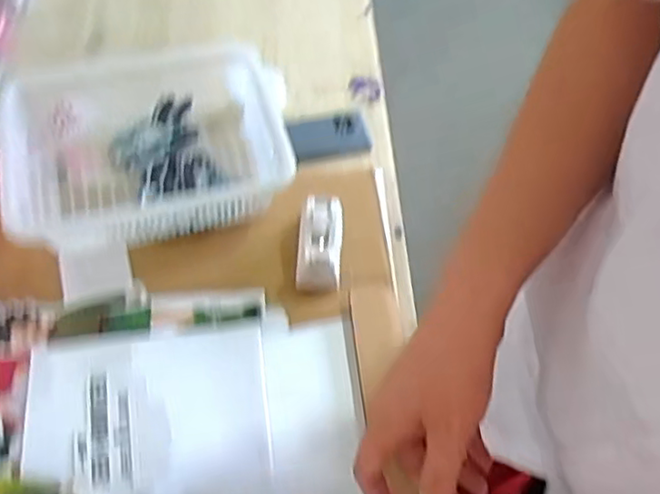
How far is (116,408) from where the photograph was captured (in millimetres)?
722

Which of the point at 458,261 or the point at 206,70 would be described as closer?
the point at 458,261

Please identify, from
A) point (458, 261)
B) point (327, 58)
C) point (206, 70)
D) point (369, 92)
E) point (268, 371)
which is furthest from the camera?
point (327, 58)

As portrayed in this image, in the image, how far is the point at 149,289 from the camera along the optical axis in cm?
81.6

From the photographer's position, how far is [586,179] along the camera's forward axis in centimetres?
37.0

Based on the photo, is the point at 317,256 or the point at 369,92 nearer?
the point at 317,256

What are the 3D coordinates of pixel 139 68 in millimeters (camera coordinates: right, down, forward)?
(-268, -252, 887)

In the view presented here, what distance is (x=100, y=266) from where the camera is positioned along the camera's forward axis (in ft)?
2.684

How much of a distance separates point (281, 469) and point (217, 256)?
0.306 metres

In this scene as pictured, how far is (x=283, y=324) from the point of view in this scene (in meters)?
0.784

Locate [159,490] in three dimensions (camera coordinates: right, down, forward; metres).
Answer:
(-0.176, 0.252, 0.648)

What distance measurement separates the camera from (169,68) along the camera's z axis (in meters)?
0.897

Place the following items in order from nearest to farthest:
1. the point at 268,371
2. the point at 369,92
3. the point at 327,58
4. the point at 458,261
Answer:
the point at 458,261 → the point at 268,371 → the point at 369,92 → the point at 327,58

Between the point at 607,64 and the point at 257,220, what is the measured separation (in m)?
0.585

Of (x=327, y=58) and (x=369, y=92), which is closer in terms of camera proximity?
(x=369, y=92)

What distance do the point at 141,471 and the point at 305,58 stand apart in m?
0.782

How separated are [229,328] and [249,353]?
0.147ft

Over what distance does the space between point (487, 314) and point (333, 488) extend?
369mm

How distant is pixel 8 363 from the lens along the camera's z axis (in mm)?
752

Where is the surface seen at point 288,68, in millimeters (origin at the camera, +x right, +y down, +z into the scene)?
(-77, -327, 1150)

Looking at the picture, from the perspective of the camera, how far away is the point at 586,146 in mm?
366

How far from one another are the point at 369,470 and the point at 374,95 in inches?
27.83

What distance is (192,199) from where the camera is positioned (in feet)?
2.577
